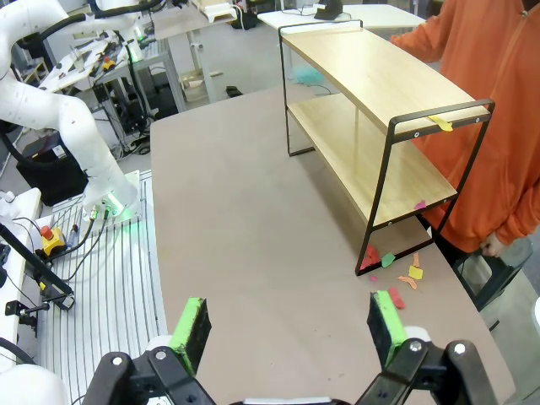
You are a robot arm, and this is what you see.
The distance from the camera to the surface at (317, 390) is 45.2 cm.
Seen from the camera, the surface at (481, 212) lies at a depth of 49.7 cm.
Measured point to point, the surface at (308, 261) and the surface at (252, 246) are 12.7 cm apart.
For the surface at (308, 261) versus the surface at (121, 229), the deeper object is the surface at (121, 229).
Out of the surface at (229, 348) and the surface at (231, 248), the one further from the camera is the surface at (231, 248).
As the crow flies, the surface at (317, 390) to the surface at (481, 212) is 45.2 cm.
